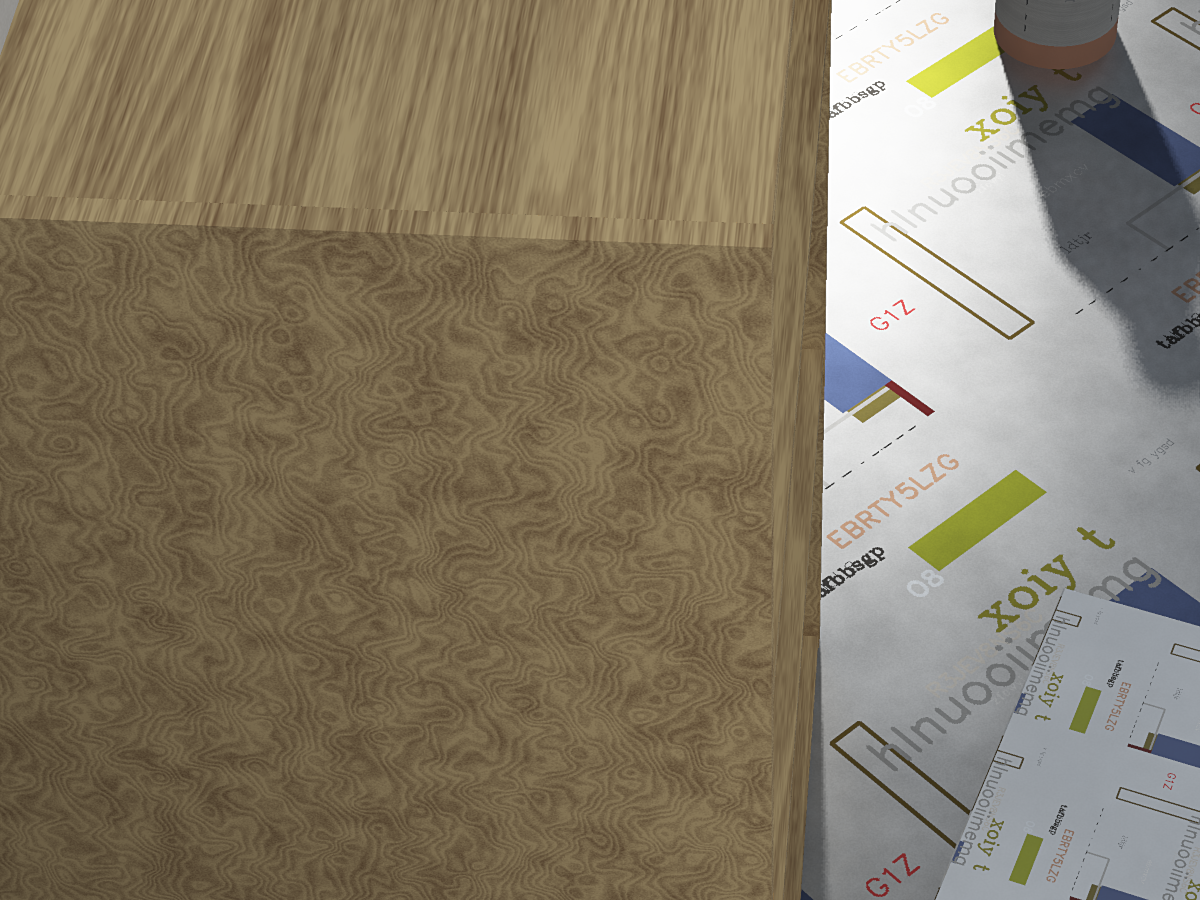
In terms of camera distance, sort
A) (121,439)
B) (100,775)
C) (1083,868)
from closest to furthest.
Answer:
(121,439)
(100,775)
(1083,868)

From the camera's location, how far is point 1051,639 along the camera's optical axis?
1146 millimetres

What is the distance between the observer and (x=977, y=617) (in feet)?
4.05

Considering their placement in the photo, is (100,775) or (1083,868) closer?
(100,775)

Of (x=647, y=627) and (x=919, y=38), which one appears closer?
(x=647, y=627)

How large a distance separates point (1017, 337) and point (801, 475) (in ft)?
1.08

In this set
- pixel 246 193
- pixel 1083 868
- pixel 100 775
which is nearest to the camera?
pixel 246 193

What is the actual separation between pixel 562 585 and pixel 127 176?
0.502 ft

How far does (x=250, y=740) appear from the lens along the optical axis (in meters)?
0.79

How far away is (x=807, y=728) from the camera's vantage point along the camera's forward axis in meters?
1.19

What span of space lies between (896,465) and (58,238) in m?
0.70

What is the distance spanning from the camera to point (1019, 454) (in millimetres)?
1300

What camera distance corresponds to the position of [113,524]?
725 mm

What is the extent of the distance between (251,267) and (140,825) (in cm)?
22.9

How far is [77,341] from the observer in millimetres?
678

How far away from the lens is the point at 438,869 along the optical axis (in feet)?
2.69

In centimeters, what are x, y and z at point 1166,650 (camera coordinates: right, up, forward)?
(22.5, -8.0, 113.9)

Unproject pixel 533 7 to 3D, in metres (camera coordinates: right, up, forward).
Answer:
(-0.016, 0.108, 0.698)

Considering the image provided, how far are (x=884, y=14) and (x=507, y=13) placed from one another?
85.6cm

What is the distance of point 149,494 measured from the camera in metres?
0.72

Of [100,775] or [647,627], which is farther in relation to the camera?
[100,775]

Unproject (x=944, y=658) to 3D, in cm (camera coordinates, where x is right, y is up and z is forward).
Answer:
(14.7, -8.9, 122.0)

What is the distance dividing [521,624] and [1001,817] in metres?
0.40
